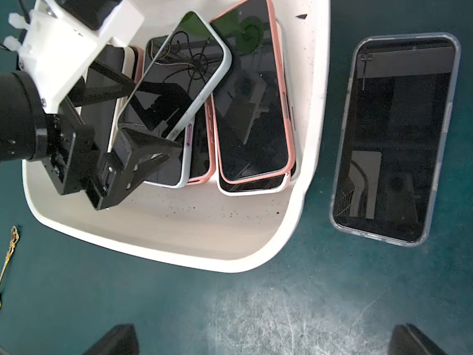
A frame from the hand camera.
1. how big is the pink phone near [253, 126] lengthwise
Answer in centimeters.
Measured end to end, the pink phone near [253, 126] is approximately 15.2 centimeters.
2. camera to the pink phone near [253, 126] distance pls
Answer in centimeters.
The pink phone near [253, 126] lies at roughly 24.7 centimeters from the camera.
